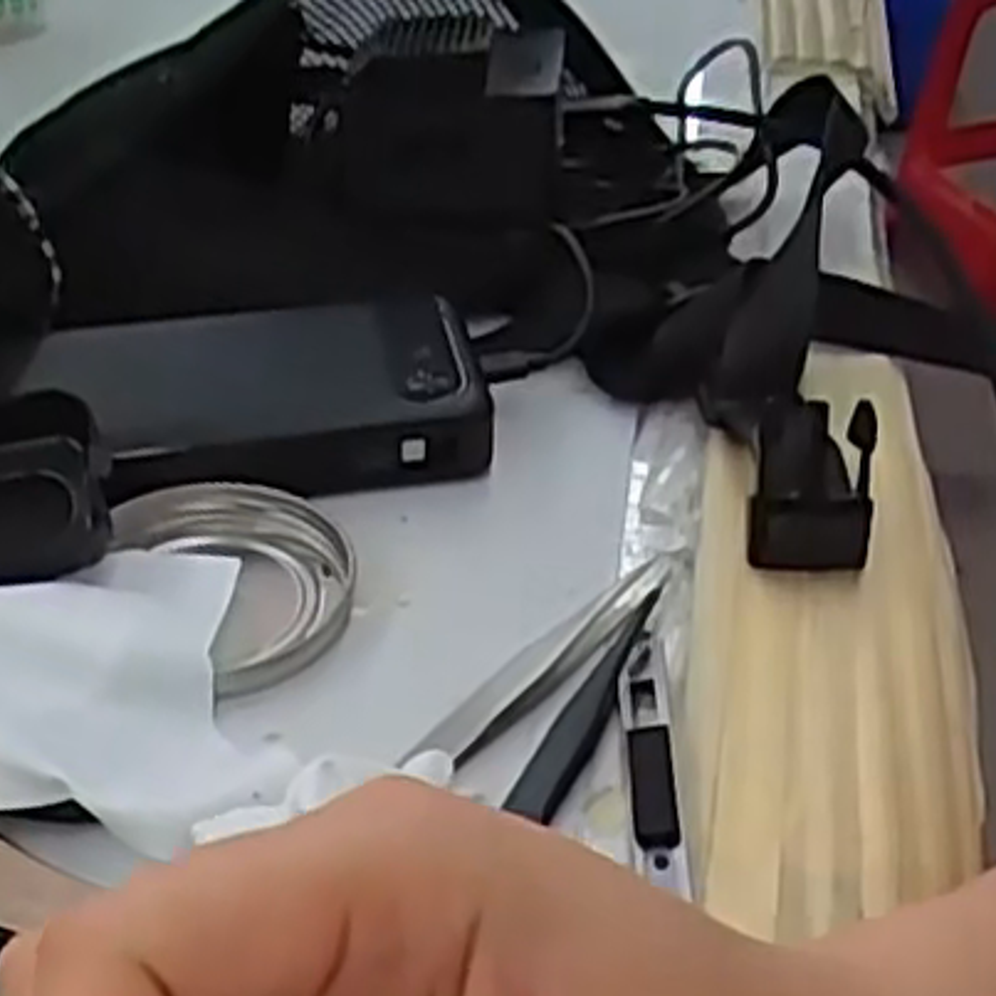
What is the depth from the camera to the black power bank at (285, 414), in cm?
45.2
